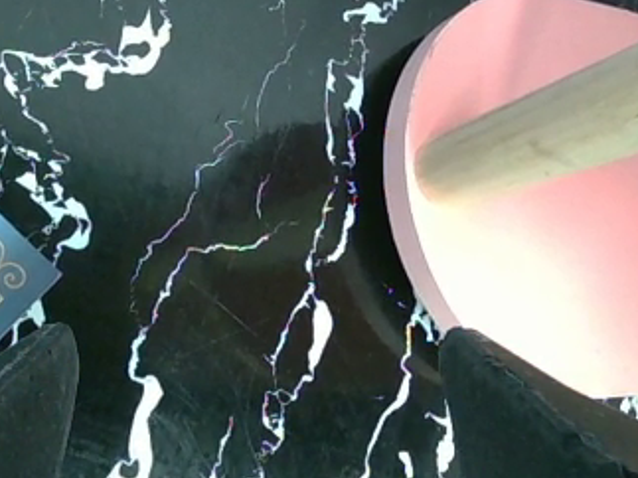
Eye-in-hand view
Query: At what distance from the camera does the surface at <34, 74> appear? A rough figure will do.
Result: 0.26 m
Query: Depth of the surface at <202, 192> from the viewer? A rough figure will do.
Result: 0.28 m
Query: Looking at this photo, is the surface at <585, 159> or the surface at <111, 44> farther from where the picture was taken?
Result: The surface at <111, 44>
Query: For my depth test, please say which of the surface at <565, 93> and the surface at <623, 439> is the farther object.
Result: The surface at <565, 93>
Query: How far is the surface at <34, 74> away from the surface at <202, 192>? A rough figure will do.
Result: 0.07 m
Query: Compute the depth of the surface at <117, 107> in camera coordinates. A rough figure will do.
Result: 0.27 m
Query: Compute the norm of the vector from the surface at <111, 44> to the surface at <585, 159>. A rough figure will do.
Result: 0.17 m
